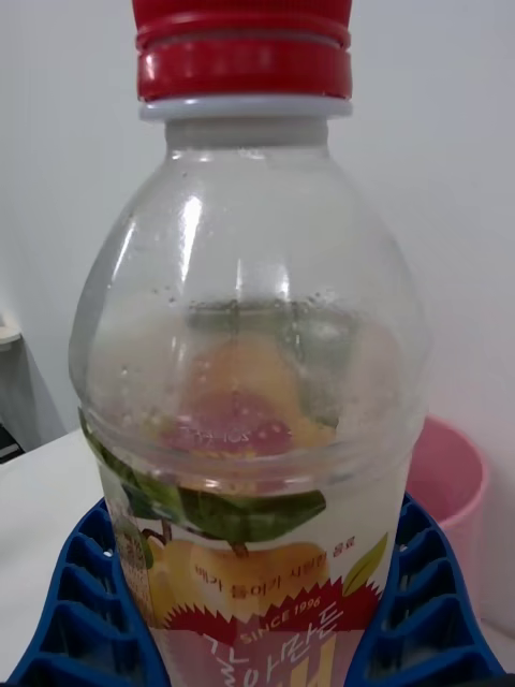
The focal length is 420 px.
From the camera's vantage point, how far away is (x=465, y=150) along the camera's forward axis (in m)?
0.282

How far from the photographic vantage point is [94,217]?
28.39 inches

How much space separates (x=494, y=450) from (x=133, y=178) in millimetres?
551

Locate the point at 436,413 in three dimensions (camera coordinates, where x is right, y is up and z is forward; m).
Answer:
(0.159, -0.058, 0.364)

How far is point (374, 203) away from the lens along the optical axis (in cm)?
34.1

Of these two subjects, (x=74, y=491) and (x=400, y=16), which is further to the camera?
(x=74, y=491)

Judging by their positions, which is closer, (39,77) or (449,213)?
(449,213)

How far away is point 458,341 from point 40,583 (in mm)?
582

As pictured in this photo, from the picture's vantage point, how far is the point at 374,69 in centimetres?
30.6

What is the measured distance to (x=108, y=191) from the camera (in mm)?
659

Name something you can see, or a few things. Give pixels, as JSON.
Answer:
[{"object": "bottle", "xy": [251, 430]}]

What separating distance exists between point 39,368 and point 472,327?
125.2 centimetres

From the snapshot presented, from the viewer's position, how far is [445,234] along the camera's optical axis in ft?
1.014

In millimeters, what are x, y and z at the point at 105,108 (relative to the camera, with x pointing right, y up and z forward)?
(-208, 336, 589)

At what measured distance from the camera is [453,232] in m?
0.305

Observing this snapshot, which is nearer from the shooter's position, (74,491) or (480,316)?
(480,316)

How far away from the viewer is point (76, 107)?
64.5cm

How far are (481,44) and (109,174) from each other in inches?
20.80
